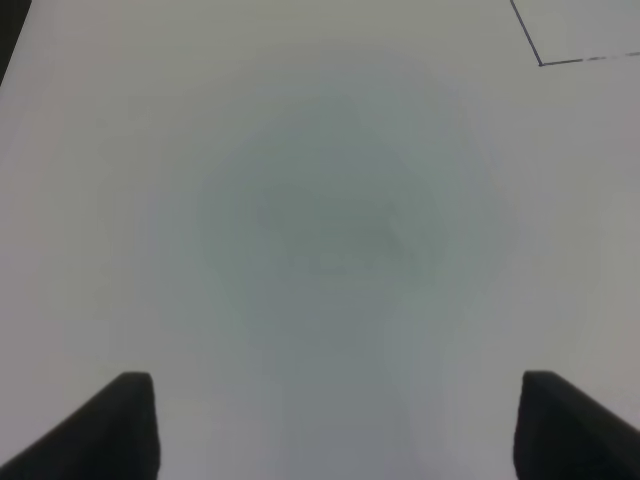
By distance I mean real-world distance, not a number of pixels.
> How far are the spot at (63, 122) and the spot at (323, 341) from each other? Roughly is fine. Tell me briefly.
Roughly 29 centimetres in a straight line.
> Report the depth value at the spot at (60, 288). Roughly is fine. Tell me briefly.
It's 41 centimetres away.
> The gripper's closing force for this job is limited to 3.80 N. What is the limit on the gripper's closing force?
The closing force is limited to 3.80 N.
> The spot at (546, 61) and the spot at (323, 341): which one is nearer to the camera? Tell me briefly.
Looks like the spot at (323, 341).
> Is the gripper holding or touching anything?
No, there is nothing between the gripper's two fingers.
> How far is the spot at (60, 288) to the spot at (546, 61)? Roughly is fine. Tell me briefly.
That's roughly 41 centimetres.
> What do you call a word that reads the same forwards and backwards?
A palindrome
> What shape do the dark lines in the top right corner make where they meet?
An angled corner
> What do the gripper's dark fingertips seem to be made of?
Black plastic or rubber
